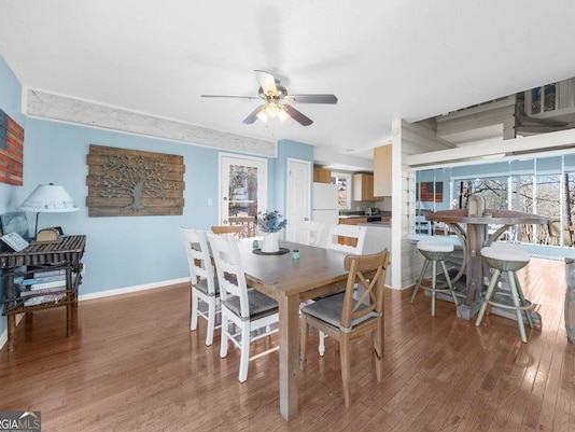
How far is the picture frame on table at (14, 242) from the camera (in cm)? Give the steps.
Endpoints: (4, 234), (23, 250)
Actual span ≈ 20.9 cm
Apparent span = √((23 - 4)² + (250 - 234)²) = 25 px
Focal length ≈ 260 px
Depth = focal length · actual span / apparent span = 260 · 20.9 / 25 = 217.4 cm
